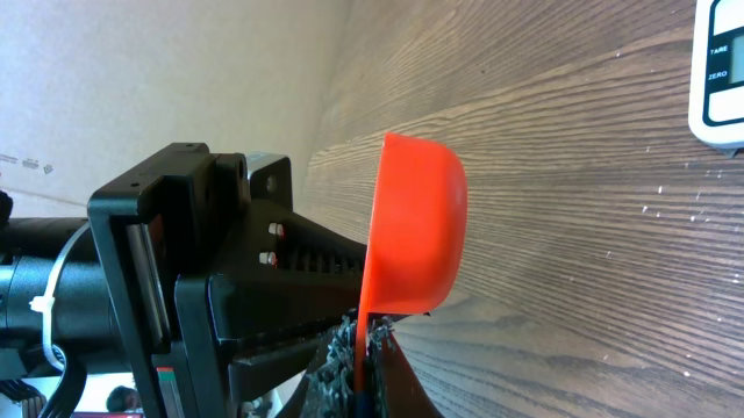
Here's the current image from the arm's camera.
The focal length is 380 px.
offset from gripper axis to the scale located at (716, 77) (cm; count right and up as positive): 14.0, 5.6
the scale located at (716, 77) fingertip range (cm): 17.6
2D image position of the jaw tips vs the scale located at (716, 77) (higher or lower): lower
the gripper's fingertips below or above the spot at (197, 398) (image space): above
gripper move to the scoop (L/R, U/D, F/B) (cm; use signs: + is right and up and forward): 0.7, 1.1, 1.0
